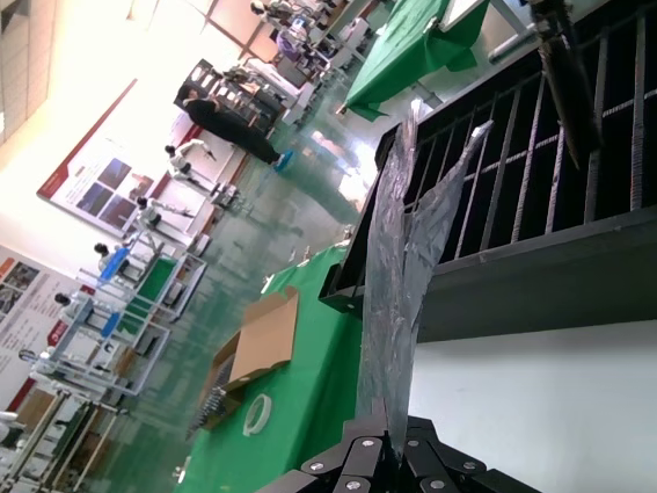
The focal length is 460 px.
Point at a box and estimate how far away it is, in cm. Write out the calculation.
Pixel: (261, 347)
Endpoints: (204, 428), (297, 291)
Size in the image = sqrt((297 - 204)^2 + (428 - 291)^2) = 166 px
True size: about 44.0 cm
Distance from the camera = focal length * true size / size in the image = 460 * 44.0 / 166 = 121.9 cm
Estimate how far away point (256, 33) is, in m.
7.15
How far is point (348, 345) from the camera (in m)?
0.97
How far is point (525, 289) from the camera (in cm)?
44.6
